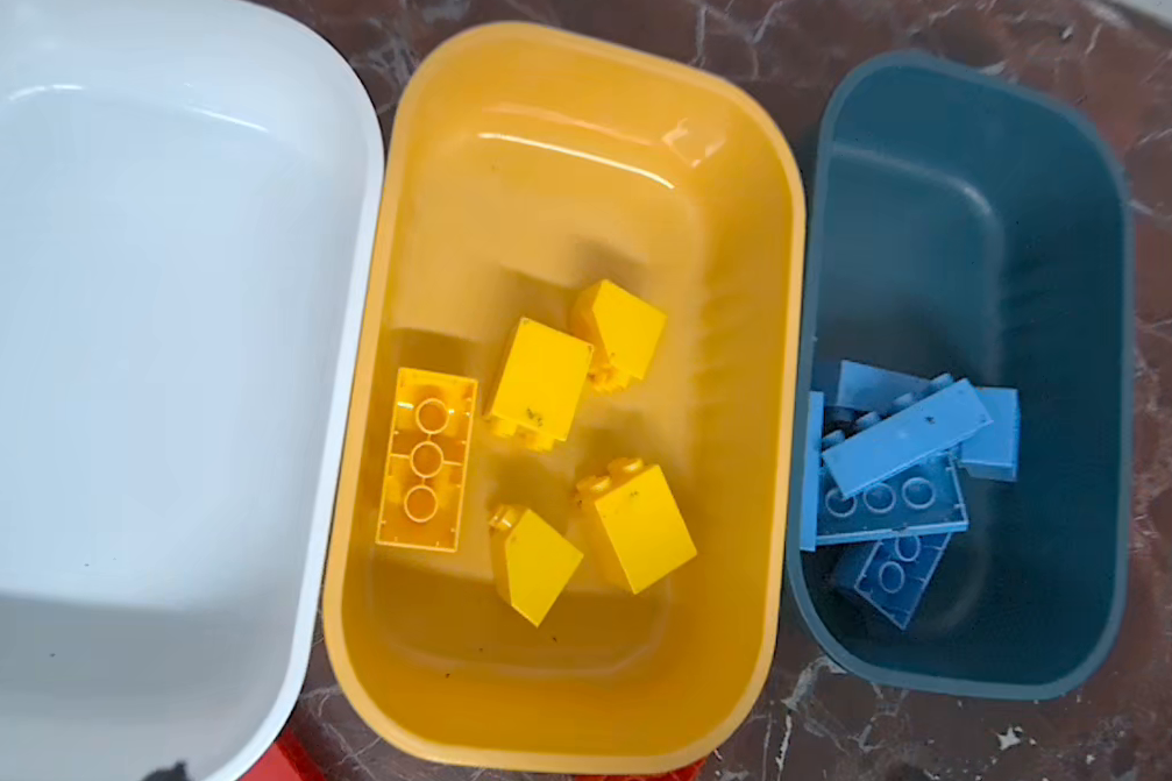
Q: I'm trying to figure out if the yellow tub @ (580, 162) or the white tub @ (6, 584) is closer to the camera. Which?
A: The white tub
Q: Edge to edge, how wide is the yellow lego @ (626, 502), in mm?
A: About 36 mm
